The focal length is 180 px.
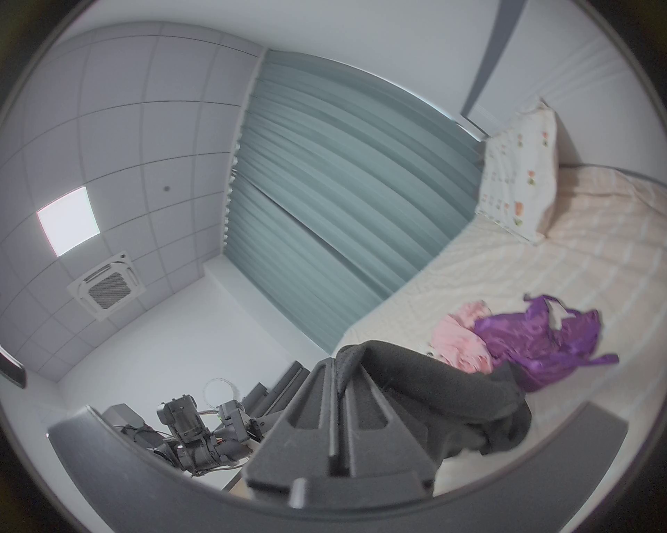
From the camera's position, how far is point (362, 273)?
76.05 inches

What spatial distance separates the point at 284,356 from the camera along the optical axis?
2.815m

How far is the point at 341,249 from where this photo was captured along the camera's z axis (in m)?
1.908

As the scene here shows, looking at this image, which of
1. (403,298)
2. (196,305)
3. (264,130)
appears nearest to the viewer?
(403,298)

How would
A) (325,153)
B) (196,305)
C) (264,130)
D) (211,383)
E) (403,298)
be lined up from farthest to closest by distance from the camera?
(196,305), (211,383), (264,130), (325,153), (403,298)

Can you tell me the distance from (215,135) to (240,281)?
236.9cm

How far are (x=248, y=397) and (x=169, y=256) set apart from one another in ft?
7.732

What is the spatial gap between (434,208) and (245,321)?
325.1cm

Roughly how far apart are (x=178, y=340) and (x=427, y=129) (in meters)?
4.142

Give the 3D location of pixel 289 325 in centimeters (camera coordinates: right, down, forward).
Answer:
(-76.1, 101.7, 300.9)

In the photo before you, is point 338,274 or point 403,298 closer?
point 403,298

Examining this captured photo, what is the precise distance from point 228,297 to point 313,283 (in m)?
1.736

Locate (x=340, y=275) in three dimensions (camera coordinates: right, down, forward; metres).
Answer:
(0.086, 0.094, 2.080)

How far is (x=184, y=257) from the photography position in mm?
2424

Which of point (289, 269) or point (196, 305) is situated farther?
point (196, 305)

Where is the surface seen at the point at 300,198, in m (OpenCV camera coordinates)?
(-0.347, -0.735, 1.854)

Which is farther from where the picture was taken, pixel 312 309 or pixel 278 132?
pixel 312 309

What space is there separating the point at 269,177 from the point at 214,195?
101.3 centimetres

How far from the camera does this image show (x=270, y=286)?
9.479 ft

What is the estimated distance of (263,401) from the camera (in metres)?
2.087

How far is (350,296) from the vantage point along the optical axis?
2159 millimetres

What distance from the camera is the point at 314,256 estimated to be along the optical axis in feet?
7.022

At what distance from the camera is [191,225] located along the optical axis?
2.186 m
